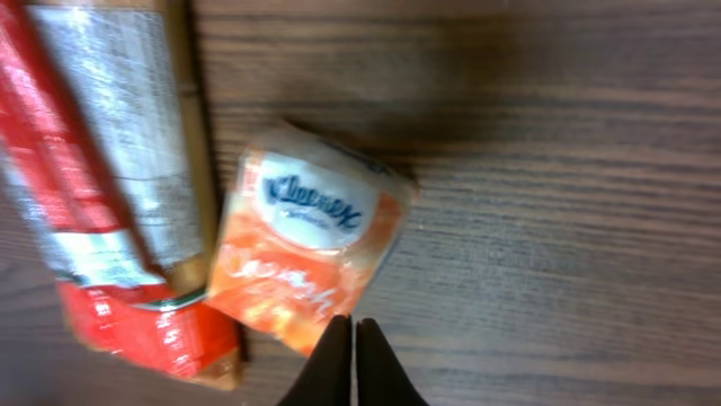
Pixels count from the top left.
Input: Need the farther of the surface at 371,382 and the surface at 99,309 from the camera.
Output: surface at 99,309
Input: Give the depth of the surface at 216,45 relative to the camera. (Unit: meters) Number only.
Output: 0.119
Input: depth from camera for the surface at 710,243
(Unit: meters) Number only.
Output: 0.106
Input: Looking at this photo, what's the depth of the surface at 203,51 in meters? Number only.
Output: 0.121
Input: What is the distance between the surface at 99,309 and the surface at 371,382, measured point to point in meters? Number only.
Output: 0.141
